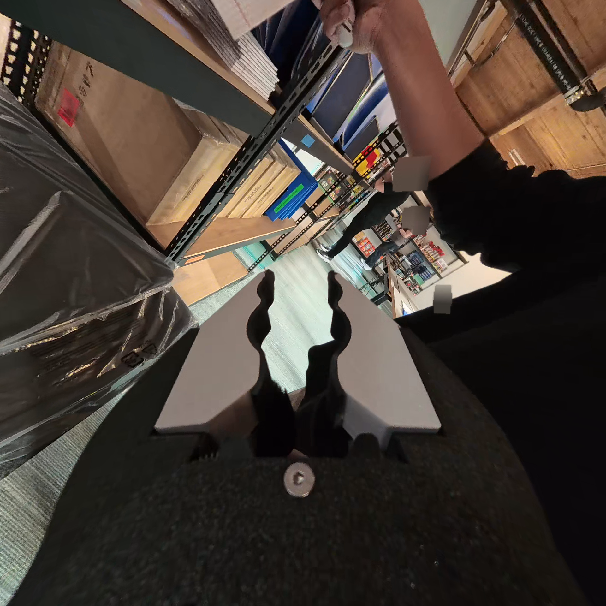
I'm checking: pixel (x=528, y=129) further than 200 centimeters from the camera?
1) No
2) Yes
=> 2
